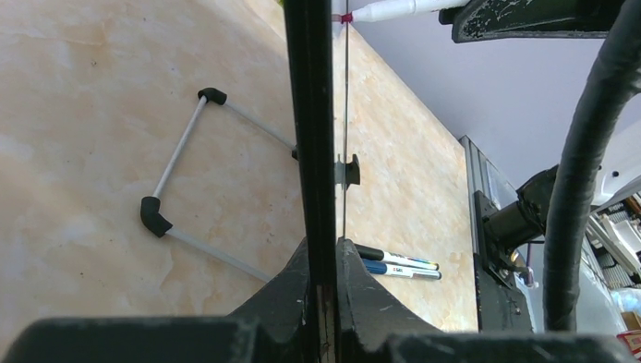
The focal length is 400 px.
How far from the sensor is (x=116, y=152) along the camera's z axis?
0.245 metres

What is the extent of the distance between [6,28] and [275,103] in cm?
21.5

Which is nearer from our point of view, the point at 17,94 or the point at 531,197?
the point at 17,94

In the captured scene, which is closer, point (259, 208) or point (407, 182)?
point (259, 208)

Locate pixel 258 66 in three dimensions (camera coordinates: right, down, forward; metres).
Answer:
(-0.065, -0.119, 0.420)

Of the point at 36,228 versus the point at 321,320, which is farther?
the point at 36,228

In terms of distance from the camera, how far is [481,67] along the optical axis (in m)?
0.796

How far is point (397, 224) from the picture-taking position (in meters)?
0.448

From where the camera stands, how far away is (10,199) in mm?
190

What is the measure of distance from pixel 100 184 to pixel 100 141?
0.031 m

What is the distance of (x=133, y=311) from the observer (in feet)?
0.652

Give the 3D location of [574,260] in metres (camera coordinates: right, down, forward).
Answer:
(0.059, 0.018, 0.090)

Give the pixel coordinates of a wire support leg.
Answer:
[172,164]

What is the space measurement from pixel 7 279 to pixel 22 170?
5.8cm

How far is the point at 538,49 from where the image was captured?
2.469 ft

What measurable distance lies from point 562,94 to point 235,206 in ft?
2.475

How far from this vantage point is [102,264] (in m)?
0.201

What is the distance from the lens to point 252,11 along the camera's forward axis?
48.4 centimetres
